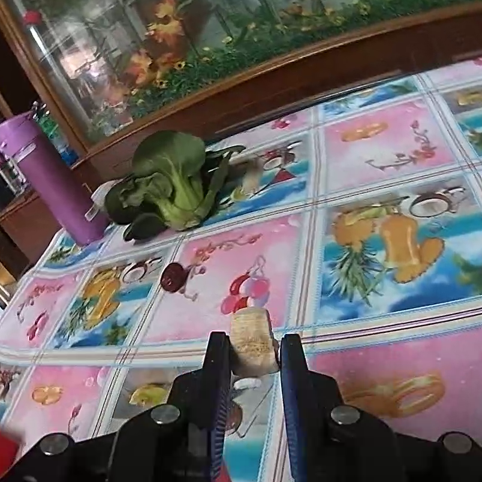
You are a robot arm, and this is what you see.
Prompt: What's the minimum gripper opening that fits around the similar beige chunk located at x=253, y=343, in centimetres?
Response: 1.3 centimetres

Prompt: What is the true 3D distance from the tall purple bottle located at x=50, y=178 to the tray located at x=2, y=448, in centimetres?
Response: 35.8 centimetres

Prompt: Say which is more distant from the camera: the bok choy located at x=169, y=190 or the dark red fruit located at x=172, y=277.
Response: The bok choy

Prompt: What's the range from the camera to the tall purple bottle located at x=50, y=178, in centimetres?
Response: 45.2 centimetres

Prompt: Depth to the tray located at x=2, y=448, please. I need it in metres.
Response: 0.222 metres

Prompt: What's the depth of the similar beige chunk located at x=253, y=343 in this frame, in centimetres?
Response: 11.3 centimetres

